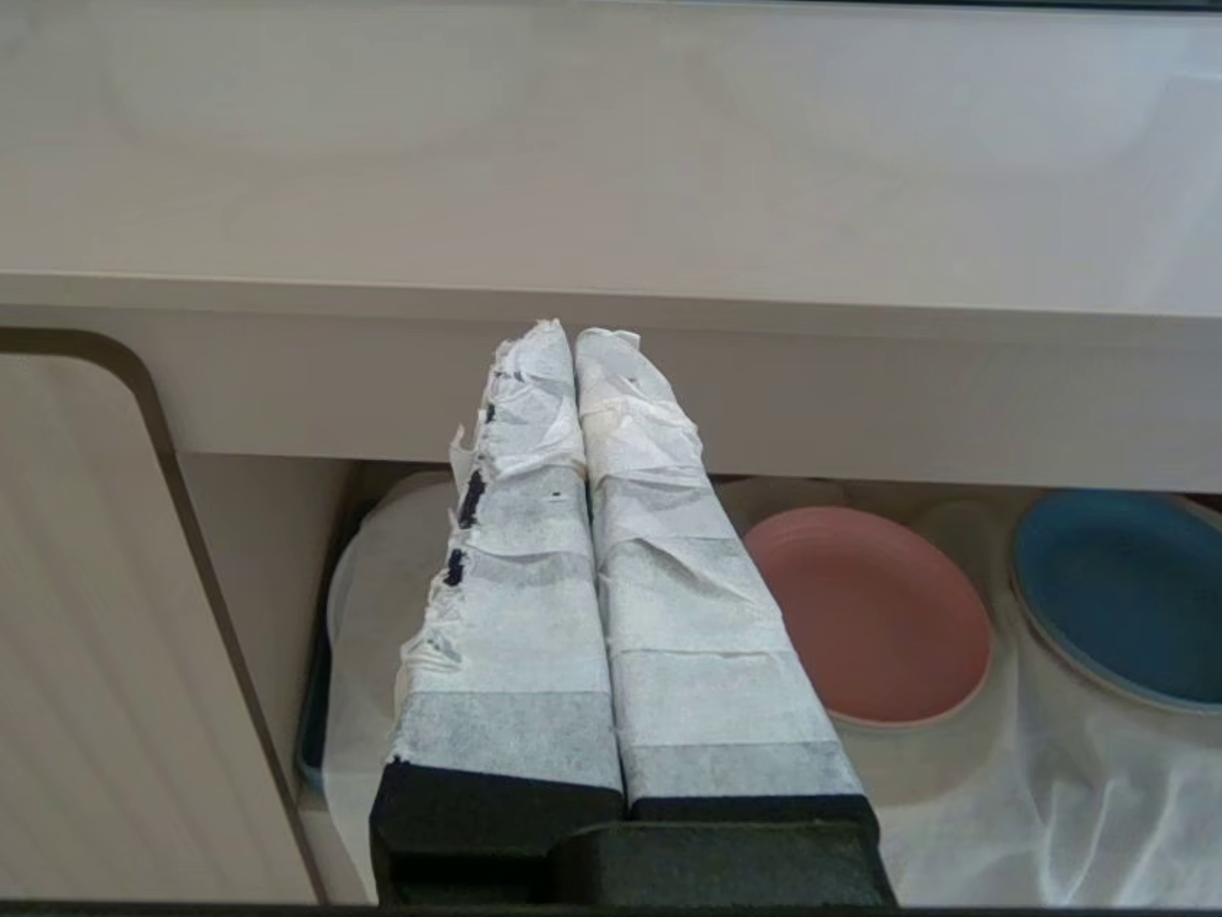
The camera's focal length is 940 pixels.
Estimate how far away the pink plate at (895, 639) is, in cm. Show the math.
Physical size ≈ 18.3 cm
Edges: (832, 507), (933, 718)
Size in the image = √((933 - 832)² + (718 - 507)²) = 234 px
Depth = focal length × physical size / size in the image = 940 × 18.3 / 234 = 73.5 cm
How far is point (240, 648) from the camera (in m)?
0.53
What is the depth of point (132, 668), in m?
0.52
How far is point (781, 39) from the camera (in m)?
0.48
